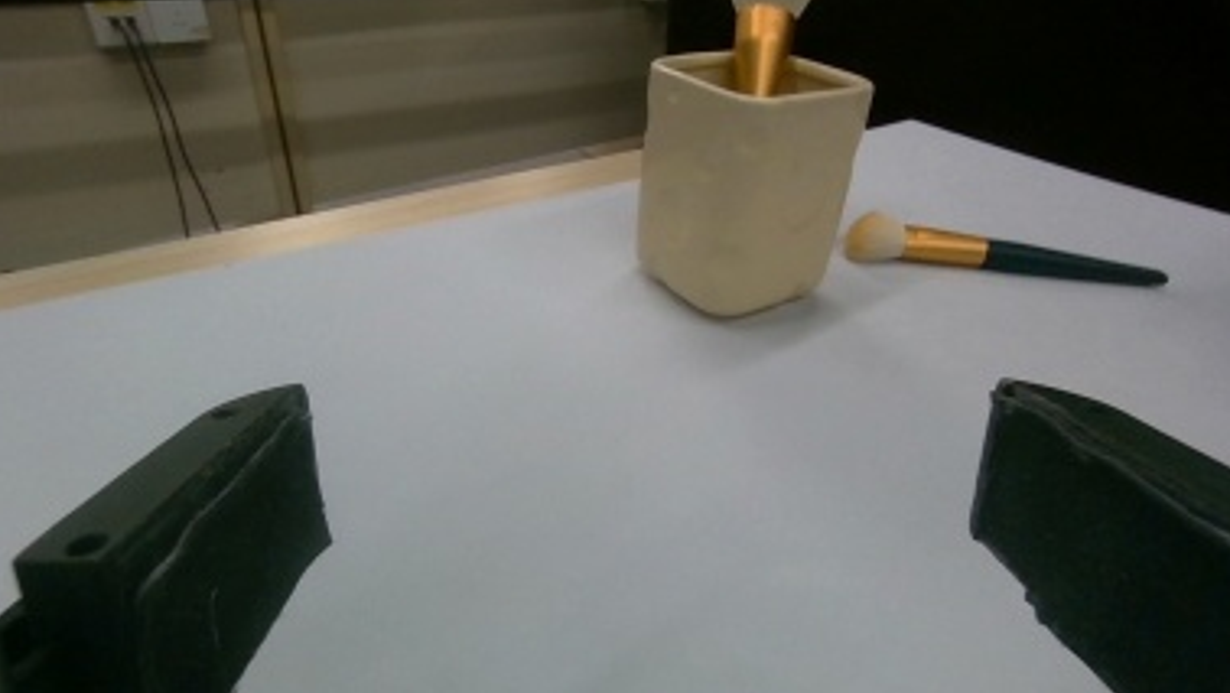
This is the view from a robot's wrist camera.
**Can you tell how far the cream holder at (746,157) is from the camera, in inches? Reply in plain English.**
In this image, the depth of the cream holder at (746,157) is roughly 11.7 in.

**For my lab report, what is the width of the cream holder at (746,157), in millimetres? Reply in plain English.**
Edge to edge, the cream holder at (746,157) spans 96 mm.

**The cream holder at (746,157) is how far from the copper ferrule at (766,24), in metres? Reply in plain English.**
The Euclidean distance from the copper ferrule at (766,24) to the cream holder at (746,157) measures 0.086 m.

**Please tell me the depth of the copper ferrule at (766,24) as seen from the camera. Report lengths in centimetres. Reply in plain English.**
Measured from the camera, the copper ferrule at (766,24) is 33.4 cm away.

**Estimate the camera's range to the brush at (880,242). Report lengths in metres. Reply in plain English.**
Seen from the camera, the brush at (880,242) lies at a depth of 0.403 m.

